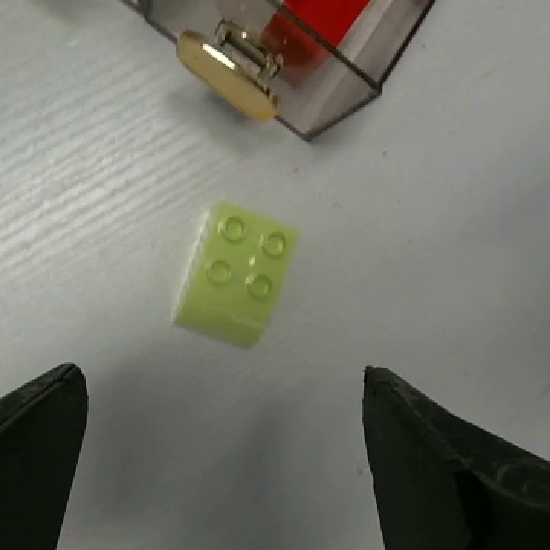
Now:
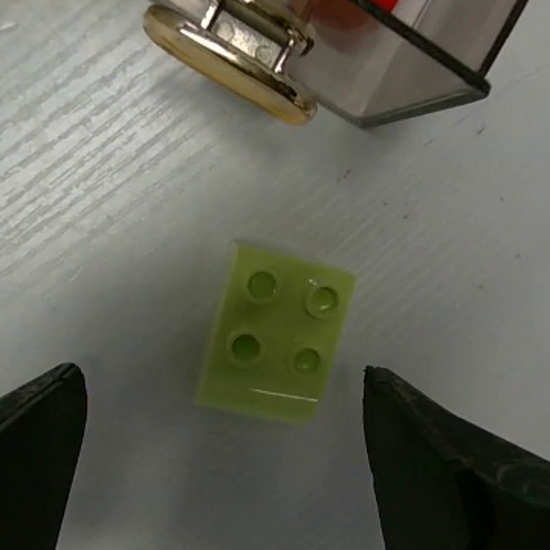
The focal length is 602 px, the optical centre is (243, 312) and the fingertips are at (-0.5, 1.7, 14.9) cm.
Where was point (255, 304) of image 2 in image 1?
[228, 240]
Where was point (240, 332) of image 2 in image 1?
[216, 258]
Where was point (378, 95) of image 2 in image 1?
[319, 117]
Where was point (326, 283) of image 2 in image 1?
[278, 231]
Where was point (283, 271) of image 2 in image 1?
[249, 219]
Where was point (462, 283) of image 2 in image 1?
[373, 256]
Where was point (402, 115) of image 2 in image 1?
[334, 123]
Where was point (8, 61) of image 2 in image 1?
[69, 67]
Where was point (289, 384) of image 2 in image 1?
[248, 301]
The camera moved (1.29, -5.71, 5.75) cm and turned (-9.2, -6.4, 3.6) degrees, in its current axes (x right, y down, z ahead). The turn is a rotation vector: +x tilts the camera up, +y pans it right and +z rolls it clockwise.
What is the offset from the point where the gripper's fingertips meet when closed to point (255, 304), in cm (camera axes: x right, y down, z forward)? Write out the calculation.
Same point in image 1: (228, 240)
Lens distortion: small
Corrected for the turn = (228, 240) rotated by (9.2, 6.4, -3.6) degrees = (288, 138)
Parallax in y = 138 - 304 = -166 px
Pixels from centre = 138 - 312 = -174 px
Depth = (focal length * move down - pixels from centre * move ahead) / parallax = (602 * (-5.71) - (-174) * 5.75) / (-166) = (-3437.42 - (-1000.5)) / (-166) = -2436.92 / (-166) = 14.7 cm
Right of the camera = (x - centre x) * depth / focal length = (255 - 243) * 14.7 / 602 = 0.3 cm
Down from the camera = (y - centre y) * depth / focal length = (304 - 312) * 14.7 / 602 = -0.2 cm
Offset = (right, down, depth) - fingertips = (0.3, -0.2, 14.7) - (-0.5, 1.7, 14.9) = (0.8, -1.9, -0.2) cm
If I closed now, would that point be between the fingertips? maybe
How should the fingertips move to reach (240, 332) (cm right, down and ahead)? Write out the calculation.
Same point in image 1: (216, 258)
Lens distortion: small
Corrected for the turn = (216, 258) rotated by (9.2, 6.4, -3.6) degrees = (277, 158)
Parallax in y = 158 - 332 = -174 px
Pixels from centre = 158 - 312 = -154 px
Depth = (focal length * move down - pixels from centre * move ahead) / parallax = (602 * (-5.71) - (-154) * 5.75) / (-174) = (-3437.42 - (-885.5)) / (-174) = -2551.92 / (-174) = 14.7 cm
Right of the camera = (x - centre x) * depth / focal length = (240 - 243) * 14.7 / 602 = -0.1 cm
Down from the camera = (y - centre y) * depth / focal length = (332 - 312) * 14.7 / 602 = 0.5 cm
Offset = (right, down, depth) - fingertips = (-0.1, 0.5, 14.7) - (-0.5, 1.7, 14.9) = (0.4, -1.2, -0.2) cm
If I closed now, would that point be between the fingertips? maybe
